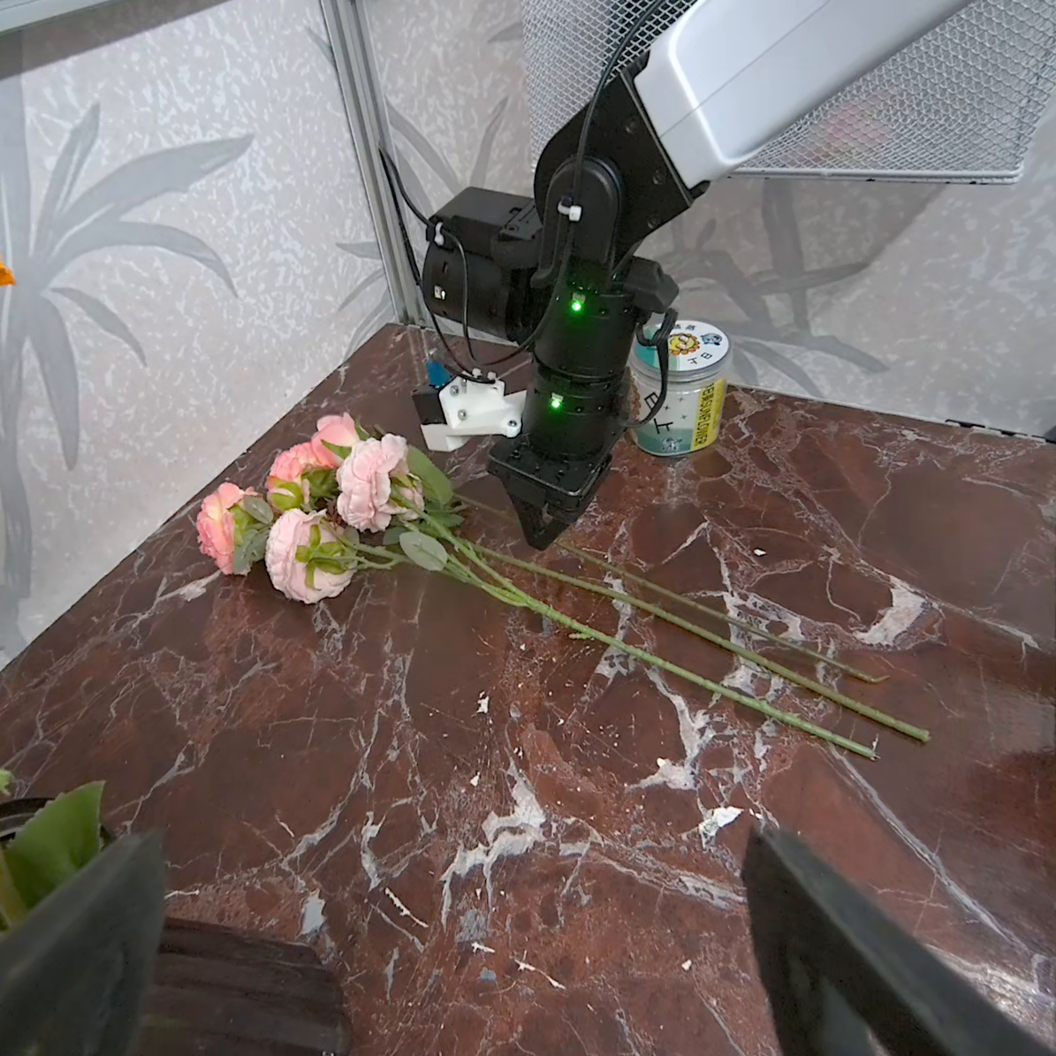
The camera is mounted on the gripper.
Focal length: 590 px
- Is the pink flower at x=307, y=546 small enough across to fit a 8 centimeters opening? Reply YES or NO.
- YES.
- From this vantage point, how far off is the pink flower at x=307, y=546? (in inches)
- That's 19.2 inches.
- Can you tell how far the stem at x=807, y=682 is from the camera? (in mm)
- 389 millimeters.
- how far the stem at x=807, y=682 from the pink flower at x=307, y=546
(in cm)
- 37.4 centimeters
